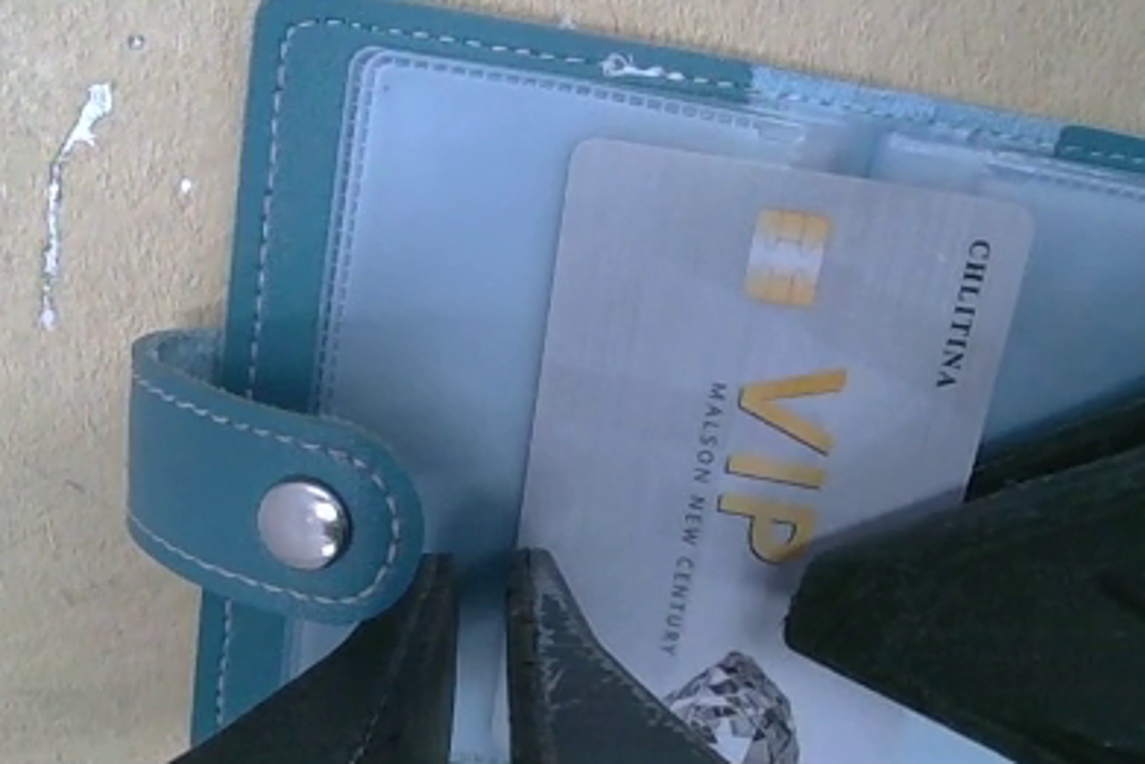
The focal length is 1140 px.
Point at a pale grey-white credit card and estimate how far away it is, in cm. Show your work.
Position in the image: (774, 343)
Edges: (528, 471), (967, 471)
Apparent span = 967 - 528 = 439 px
Actual span ≈ 5.7 cm
Distance from the camera = focal length · actual span / apparent span = 1140 · 5.7 / 439 = 14.8 cm
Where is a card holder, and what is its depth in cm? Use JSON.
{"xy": [408, 127], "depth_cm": 13.4}
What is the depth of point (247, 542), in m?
0.123
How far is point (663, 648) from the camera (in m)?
0.153
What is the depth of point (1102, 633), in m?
0.121
